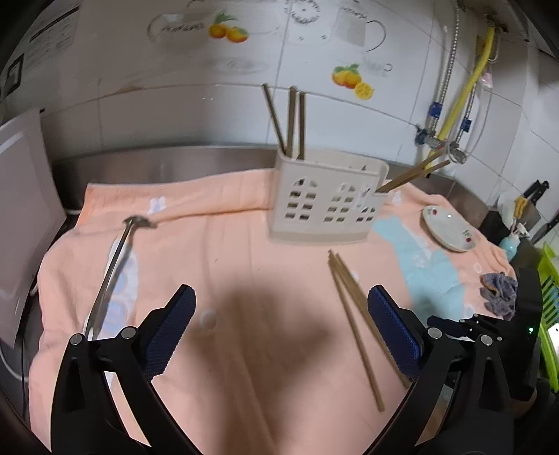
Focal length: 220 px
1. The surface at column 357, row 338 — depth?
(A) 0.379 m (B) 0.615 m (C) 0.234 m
C
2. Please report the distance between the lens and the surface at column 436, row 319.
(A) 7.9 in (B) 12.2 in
A
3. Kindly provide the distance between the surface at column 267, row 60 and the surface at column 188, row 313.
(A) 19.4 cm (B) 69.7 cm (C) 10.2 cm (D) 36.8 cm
D
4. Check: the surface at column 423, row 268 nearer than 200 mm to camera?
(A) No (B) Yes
A
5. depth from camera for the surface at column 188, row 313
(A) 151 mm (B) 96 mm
B
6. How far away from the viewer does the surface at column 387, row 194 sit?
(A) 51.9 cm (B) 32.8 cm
B
